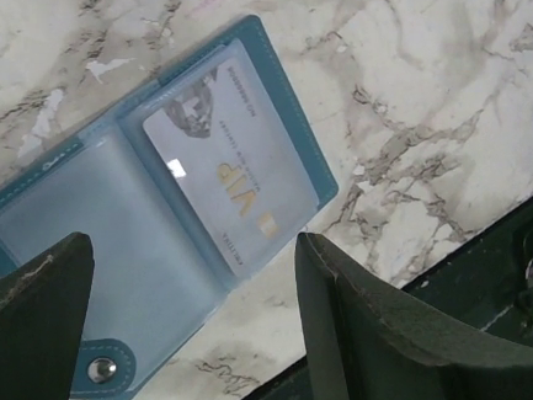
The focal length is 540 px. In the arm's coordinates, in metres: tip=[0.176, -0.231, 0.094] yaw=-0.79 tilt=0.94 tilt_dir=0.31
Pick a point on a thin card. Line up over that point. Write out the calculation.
Thin card: pixel (214, 131)
Spot straight below the gripper: (101, 212)
Gap right in the image ≈ 0.049 m
Gap up in the image ≈ 0.033 m
Image right, in the arm's axes = (cos(yaw), sin(yaw)) = (cos(-0.79), sin(-0.79)) = (0.704, -0.710)
Image up, in the arm's axes = (-sin(yaw), cos(yaw)) = (0.710, 0.704)
Move = gap right · image right + gap up · image up = 0.049 · (0.704, -0.710) + 0.033 · (0.710, 0.704) = (0.058, -0.012) m
New position = tip + move = (0.176, -0.231) + (0.058, -0.012) = (0.234, -0.243) m
Distance to move = √(0.058² + (-0.012)²) = 0.059 m
Lined up already (within 0.02 m)? 0.059 ≥ 0.02, so no
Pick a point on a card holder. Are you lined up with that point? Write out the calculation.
Card holder: pixel (188, 177)
Spot straight below the gripper: (101, 212)
Gap right in the image ≈ 0.037 m
Gap up in the image ≈ 0.013 m
Image right, in the arm's axes = (cos(yaw), sin(yaw)) = (cos(-0.79), sin(-0.79)) = (0.704, -0.710)
Image up, in the arm's axes = (-sin(yaw), cos(yaw)) = (0.710, 0.704)
Move = gap right · image right + gap up · image up = 0.037 · (0.704, -0.710) + 0.013 · (0.710, 0.704) = (0.035, -0.017) m
New position = tip + move = (0.176, -0.231) + (0.035, -0.017) = (0.211, -0.248) m
Distance to move = √(0.035² + (-0.017)²) = 0.039 m
Lined up (within 0.02 m)? 0.039 ≥ 0.02, so no
